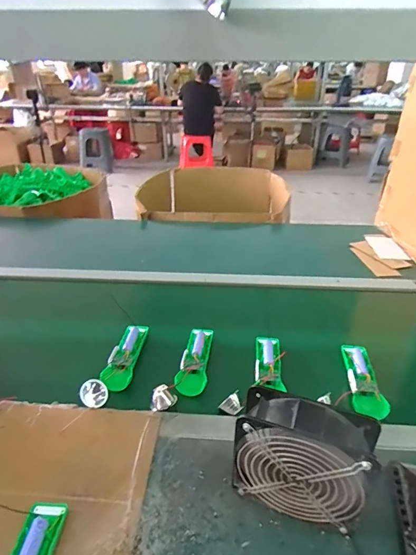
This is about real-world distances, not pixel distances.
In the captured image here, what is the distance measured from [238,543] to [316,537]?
3.46 inches

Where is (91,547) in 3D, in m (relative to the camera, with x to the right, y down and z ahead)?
(-0.124, 0.289, 0.405)

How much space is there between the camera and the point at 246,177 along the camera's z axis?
1541 mm

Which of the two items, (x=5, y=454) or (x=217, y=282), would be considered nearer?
(x=5, y=454)

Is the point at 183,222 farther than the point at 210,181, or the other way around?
the point at 210,181

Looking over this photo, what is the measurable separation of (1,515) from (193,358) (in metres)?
0.330

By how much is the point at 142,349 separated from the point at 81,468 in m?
0.256

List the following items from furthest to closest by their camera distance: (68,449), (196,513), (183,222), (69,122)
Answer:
(69,122)
(183,222)
(68,449)
(196,513)

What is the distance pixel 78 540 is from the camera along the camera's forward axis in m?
0.411

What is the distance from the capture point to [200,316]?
2.583ft

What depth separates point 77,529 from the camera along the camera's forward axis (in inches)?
16.59

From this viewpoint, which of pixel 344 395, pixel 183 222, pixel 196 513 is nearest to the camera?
pixel 196 513

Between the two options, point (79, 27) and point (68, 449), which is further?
point (68, 449)

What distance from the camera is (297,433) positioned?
391 mm

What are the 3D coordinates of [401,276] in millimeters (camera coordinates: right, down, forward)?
(460, -3, 908)

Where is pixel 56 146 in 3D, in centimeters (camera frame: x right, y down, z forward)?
(-97.3, -84.0, 244.3)

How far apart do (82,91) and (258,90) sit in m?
1.106

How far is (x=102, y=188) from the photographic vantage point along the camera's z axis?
1.347 meters

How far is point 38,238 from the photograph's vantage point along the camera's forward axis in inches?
39.54

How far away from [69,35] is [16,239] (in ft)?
2.300

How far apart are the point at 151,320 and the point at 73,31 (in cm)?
50.7

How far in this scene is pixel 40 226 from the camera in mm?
1039

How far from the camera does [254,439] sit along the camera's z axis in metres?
0.409
